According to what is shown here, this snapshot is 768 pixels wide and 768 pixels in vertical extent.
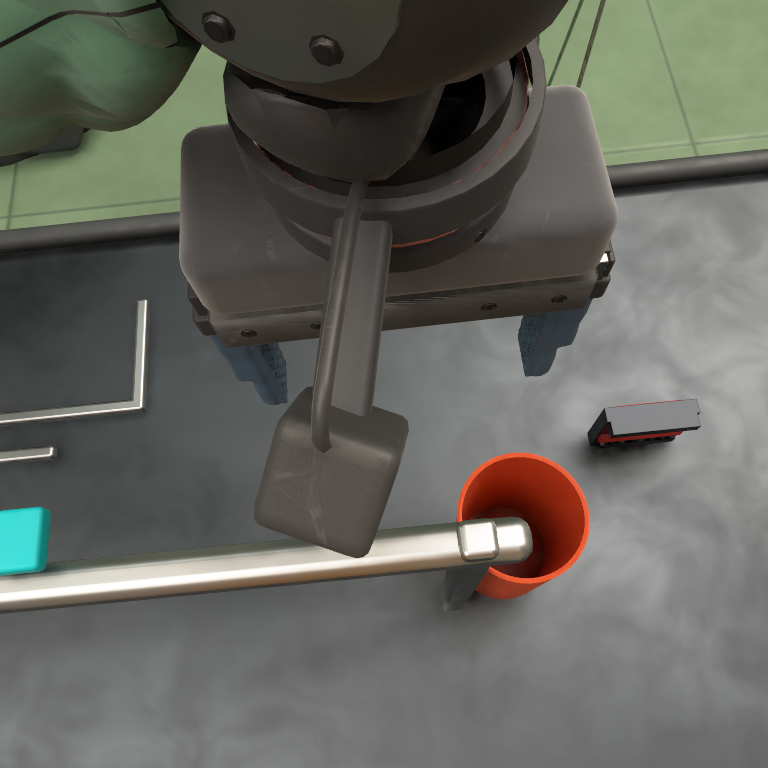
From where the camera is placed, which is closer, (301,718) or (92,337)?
(301,718)

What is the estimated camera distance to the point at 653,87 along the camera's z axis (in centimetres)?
169.5

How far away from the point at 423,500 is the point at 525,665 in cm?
12.4

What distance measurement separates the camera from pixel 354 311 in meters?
0.141

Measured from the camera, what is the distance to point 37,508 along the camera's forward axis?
24.8 centimetres

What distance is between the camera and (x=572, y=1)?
1.814 m

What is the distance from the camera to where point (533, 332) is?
0.268 metres

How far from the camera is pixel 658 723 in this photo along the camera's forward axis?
433 mm

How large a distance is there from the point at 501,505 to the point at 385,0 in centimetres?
41.7

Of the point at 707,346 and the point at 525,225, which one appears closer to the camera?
the point at 525,225

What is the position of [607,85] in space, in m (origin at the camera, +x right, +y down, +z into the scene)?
(0.540, -0.721, 1.705)

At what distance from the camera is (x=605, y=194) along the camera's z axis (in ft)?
0.573

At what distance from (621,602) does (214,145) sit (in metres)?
0.397

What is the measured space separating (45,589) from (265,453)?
265 mm

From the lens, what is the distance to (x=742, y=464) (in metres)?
0.490

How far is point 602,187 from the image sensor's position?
17.5 cm

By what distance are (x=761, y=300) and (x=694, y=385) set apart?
0.092m

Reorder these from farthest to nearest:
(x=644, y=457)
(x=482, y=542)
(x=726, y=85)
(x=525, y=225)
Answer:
(x=726, y=85) > (x=644, y=457) > (x=482, y=542) > (x=525, y=225)

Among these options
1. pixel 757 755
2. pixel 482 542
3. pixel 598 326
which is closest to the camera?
pixel 482 542

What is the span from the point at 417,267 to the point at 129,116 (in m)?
0.069

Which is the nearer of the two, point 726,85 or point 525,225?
point 525,225

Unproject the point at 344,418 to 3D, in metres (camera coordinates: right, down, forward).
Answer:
(-0.008, 0.007, 0.134)

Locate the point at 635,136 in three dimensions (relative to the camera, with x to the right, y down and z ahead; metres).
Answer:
(0.586, -0.577, 1.644)
